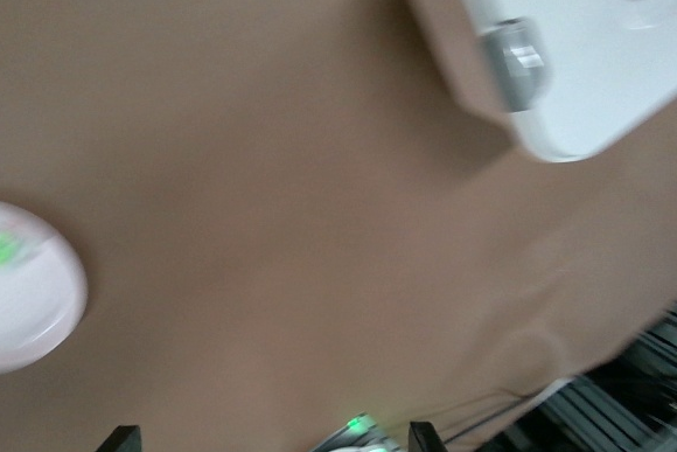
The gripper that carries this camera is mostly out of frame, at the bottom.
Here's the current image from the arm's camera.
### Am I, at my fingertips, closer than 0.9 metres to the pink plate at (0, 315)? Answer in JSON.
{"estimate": true}

